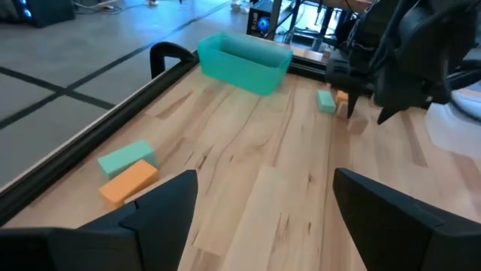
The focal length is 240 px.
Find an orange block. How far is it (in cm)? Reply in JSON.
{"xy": [137, 177], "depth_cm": 28.3}
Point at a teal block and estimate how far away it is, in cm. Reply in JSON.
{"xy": [136, 151], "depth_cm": 31.2}
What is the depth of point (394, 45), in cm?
32.0
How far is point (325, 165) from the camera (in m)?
0.38
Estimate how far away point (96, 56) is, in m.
2.31
